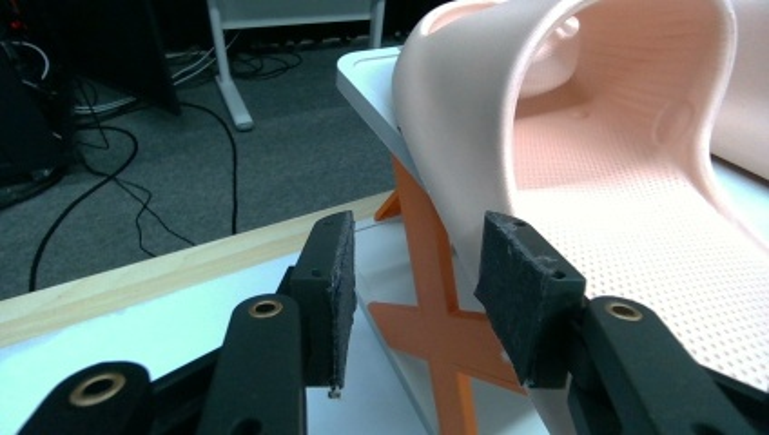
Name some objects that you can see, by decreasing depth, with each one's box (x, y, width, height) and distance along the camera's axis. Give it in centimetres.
black cable: [230, 53, 73, 27]; 194.2 cm
black computer monitor: [20, 0, 160, 114]; 129.1 cm
orange folding stand: [368, 158, 156, 277]; 19.2 cm

